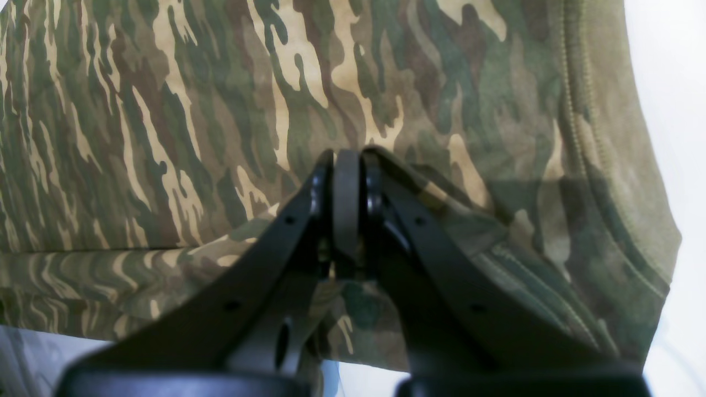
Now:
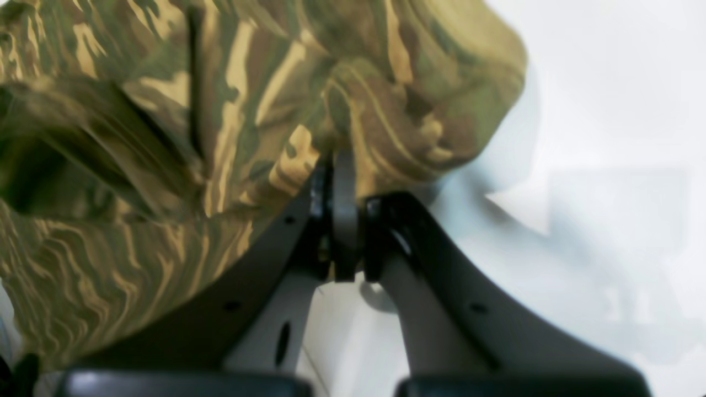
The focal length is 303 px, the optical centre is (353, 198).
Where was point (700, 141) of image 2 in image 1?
out of view
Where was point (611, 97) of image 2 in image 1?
out of view
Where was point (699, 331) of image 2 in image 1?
out of view
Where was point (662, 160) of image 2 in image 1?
out of view
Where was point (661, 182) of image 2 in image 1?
out of view
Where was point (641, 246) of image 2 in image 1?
out of view
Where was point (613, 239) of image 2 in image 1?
out of view
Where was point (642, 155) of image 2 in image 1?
out of view
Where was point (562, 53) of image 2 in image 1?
out of view
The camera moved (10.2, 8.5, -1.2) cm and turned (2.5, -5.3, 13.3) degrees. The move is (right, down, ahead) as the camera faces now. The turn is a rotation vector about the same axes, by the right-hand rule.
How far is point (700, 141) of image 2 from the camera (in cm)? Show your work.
In image 1: out of view, so can't triangulate
Depth by eye ≈ 10.6 cm
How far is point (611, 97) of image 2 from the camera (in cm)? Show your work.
In image 1: out of view, so can't triangulate
Depth by eye ≈ 11.3 cm
